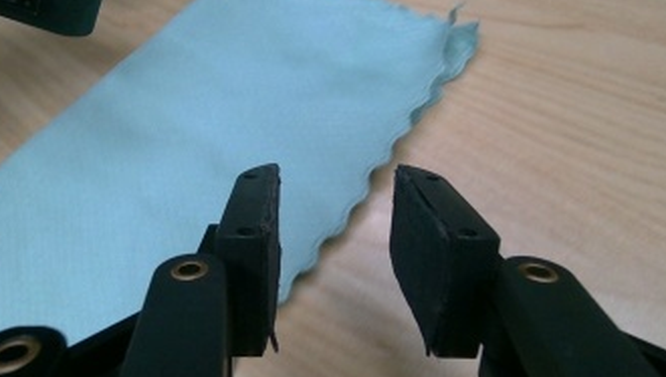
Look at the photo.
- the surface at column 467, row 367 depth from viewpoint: 12 cm
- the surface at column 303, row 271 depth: 14 cm
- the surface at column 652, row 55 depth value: 17 cm
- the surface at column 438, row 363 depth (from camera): 12 cm
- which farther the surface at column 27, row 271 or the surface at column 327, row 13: The surface at column 327, row 13
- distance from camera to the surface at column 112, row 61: 20 cm
